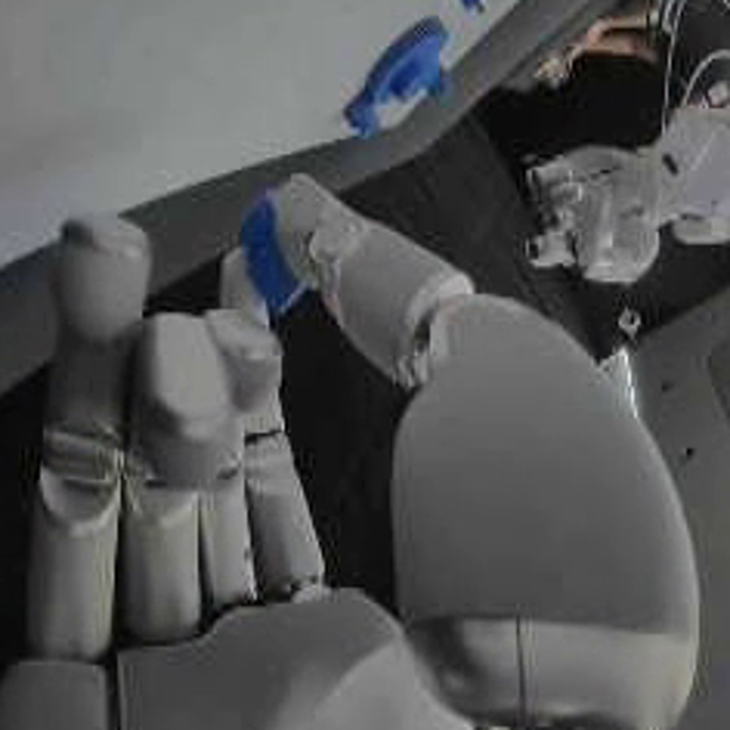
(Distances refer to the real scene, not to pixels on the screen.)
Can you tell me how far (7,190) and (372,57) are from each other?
19.2 centimetres

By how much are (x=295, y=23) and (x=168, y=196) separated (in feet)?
0.323

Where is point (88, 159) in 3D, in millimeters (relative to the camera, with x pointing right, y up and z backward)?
(-88, 53, -109)

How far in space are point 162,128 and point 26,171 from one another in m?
0.052

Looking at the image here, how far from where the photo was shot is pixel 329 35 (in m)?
0.159

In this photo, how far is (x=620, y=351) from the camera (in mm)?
3160

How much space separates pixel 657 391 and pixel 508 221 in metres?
1.746

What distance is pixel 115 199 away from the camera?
141 mm

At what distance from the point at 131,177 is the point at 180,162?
1.05 inches

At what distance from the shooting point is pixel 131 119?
0.363ft

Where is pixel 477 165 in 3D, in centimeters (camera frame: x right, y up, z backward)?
(64.6, 89.3, -220.3)

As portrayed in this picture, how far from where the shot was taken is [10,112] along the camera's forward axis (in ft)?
0.228

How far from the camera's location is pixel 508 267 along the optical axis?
2067 mm

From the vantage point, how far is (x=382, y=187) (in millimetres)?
1315

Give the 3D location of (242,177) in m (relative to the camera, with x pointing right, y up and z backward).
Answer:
(-0.076, 0.095, -0.244)

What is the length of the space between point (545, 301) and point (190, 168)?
8.397 ft

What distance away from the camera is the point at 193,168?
17.3 centimetres

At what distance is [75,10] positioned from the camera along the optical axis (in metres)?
0.064
